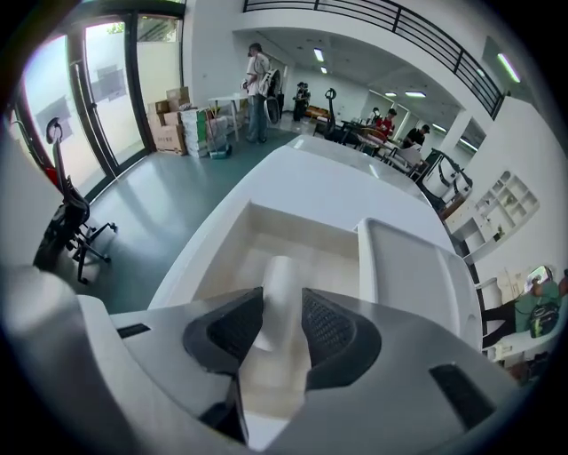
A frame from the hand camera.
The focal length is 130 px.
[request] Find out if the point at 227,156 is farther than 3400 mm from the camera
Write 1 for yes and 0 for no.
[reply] 0
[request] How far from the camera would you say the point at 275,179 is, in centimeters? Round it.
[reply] 30 cm or so.
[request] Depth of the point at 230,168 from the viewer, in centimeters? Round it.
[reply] 158 cm, roughly.
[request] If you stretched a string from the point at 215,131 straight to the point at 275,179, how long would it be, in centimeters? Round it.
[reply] Roughly 206 cm in a straight line.
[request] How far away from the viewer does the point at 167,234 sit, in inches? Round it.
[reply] It's about 37 in away.
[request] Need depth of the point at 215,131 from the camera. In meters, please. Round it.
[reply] Approximately 1.59 m.
